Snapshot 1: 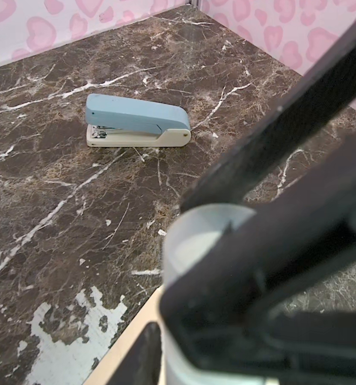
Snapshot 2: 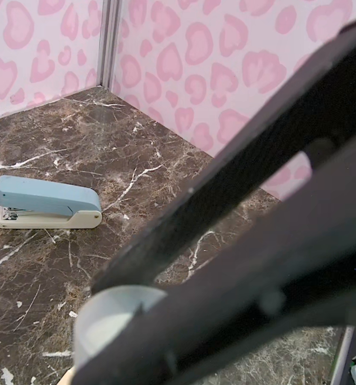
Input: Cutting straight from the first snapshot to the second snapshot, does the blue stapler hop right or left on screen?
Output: left
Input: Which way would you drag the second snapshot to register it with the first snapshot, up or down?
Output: up
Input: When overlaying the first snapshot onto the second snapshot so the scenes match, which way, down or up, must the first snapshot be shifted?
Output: down
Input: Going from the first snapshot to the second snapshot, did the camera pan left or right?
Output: right
